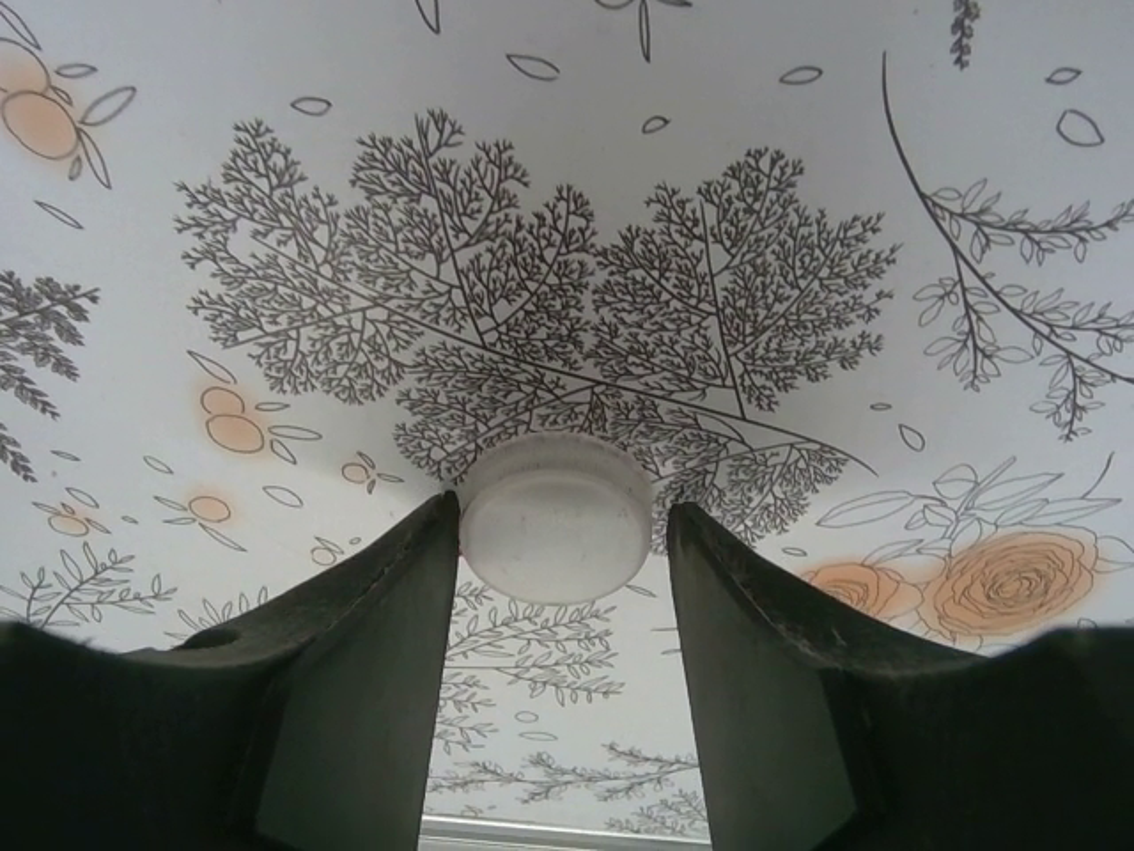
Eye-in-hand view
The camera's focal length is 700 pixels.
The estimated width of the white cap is 3.8 centimetres.
